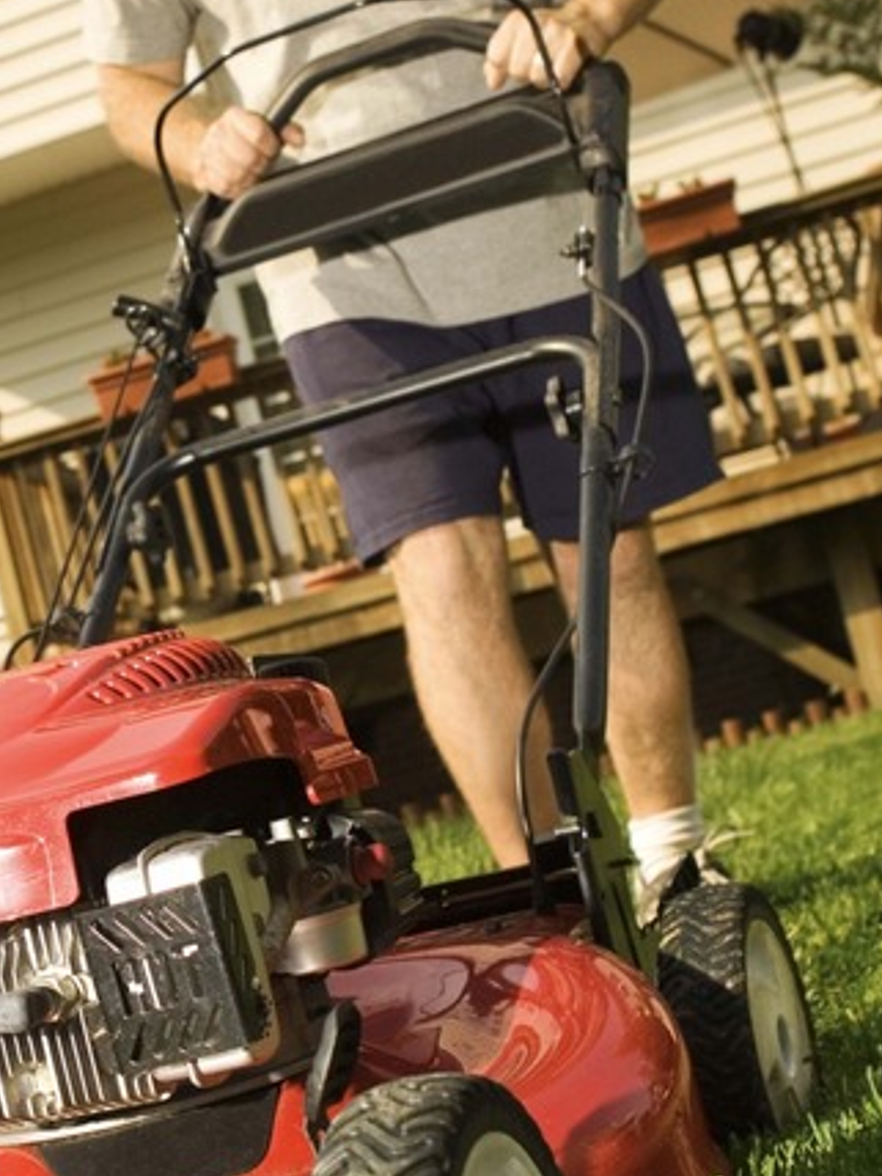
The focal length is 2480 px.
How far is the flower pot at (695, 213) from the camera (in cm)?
941.4
